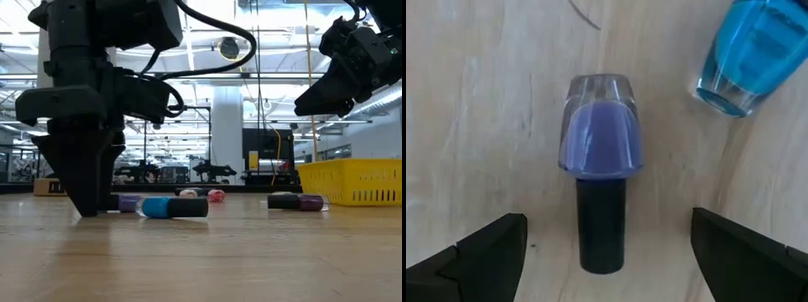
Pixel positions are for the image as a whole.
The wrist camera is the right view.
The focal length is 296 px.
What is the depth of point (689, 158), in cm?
9.8
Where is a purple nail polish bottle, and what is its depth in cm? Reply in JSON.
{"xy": [599, 173], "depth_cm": 8.2}
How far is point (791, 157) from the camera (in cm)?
9.8
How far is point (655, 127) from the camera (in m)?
0.10
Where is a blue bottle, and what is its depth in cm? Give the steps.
Pixel: (757, 45)
Endpoints: (719, 28), (796, 68)
Size in the image = √((796 - 719)² + (68 - 28)²) = 87 px
Real size ≈ 2.3 cm
Depth = focal length × real size / size in the image = 296 × 2.3 / 87 = 7.8 cm
